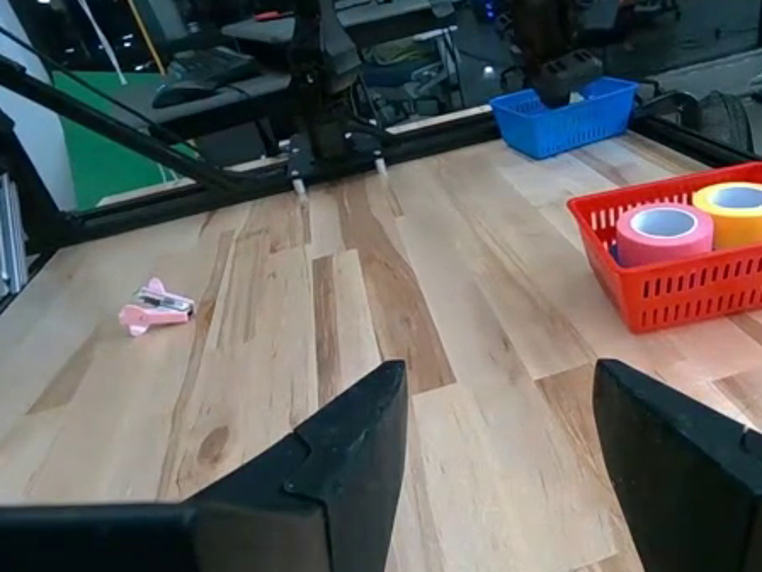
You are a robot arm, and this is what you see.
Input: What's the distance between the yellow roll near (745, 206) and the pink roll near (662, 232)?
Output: About 64 mm.
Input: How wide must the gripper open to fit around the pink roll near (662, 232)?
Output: About 59 mm.
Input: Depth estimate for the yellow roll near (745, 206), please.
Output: About 374 mm.
